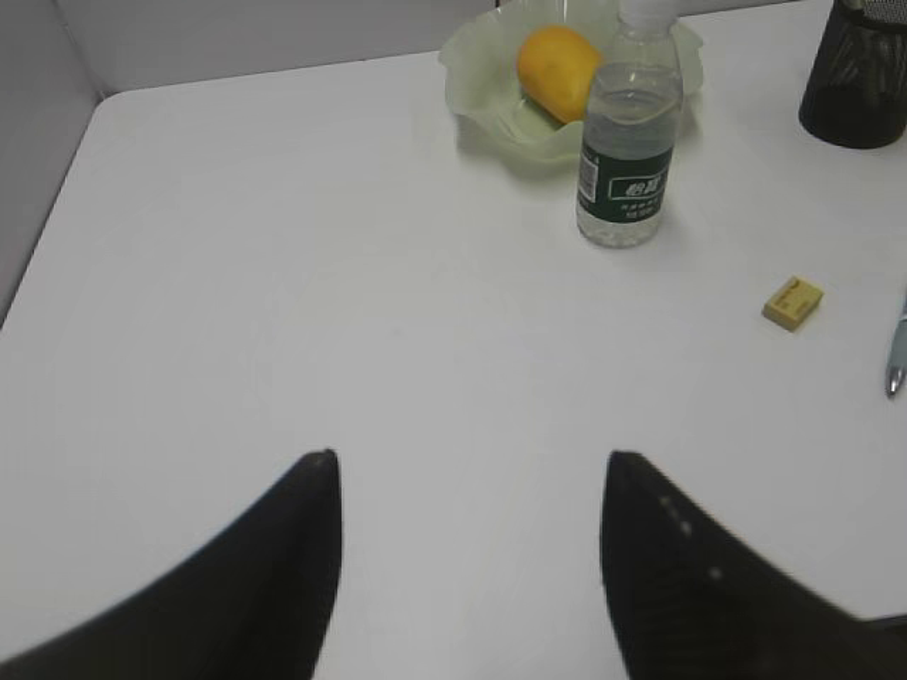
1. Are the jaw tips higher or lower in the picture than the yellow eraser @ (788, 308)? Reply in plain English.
In the picture, the jaw tips appear lower than the yellow eraser @ (788, 308).
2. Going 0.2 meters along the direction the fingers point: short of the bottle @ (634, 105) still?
yep
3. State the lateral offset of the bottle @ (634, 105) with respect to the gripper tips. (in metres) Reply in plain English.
Close to 0.101 meters right.
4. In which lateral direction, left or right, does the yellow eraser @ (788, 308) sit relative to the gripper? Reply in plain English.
Right, judging by the image.
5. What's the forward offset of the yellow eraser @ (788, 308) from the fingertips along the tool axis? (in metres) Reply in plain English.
0.303 meters along the approach axis.
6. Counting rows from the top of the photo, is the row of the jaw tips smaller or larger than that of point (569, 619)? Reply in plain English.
The row number is smaller for the jaw tips.
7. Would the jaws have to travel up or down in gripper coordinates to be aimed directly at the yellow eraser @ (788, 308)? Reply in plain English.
The gripper should go down.
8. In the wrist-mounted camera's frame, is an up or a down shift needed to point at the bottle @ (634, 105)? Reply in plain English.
It's up.
